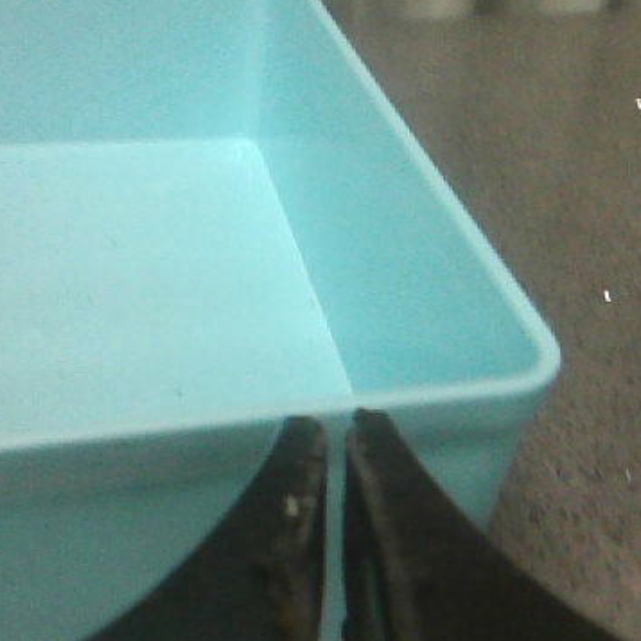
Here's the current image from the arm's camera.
Is it true that the part of the blue box seen at (103, 214) is anywhere but the right half of the image? yes
To drag the blue box seen at (103, 214) toward the centre of the photo, which way should it be pulled, right or left? right
